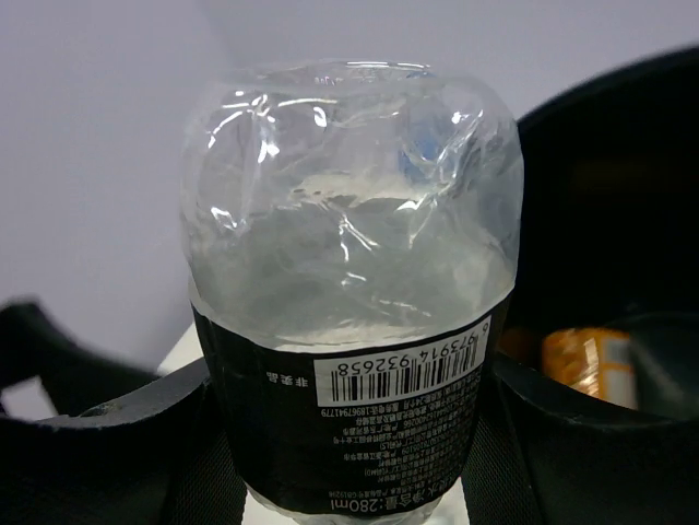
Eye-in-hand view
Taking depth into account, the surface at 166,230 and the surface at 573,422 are 78 centimetres apart.
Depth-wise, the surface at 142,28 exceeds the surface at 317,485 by 60 centimetres.
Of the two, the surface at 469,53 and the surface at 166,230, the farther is the surface at 166,230.
